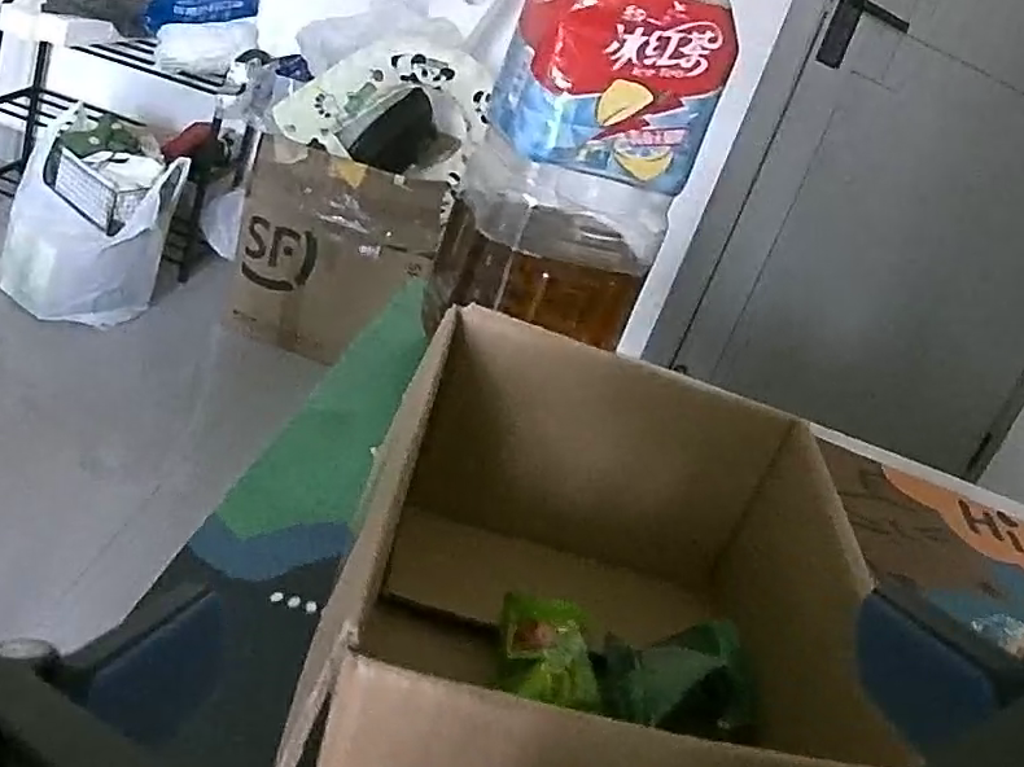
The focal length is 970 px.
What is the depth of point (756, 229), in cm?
199.4
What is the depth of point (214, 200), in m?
1.967
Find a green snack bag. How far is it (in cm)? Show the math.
Location: (543, 654)
Edges: (499, 643), (590, 658)
Span in the image = √((590 - 499)² + (658 - 643)²) = 92 px
Real span ≈ 3.2 cm
Distance from the camera = focal length · real span / span in the image = 970 · 3.2 / 92 = 33.7 cm
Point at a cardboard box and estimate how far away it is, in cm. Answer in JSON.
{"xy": [335, 233], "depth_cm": 177.0}
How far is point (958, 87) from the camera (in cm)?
180.4
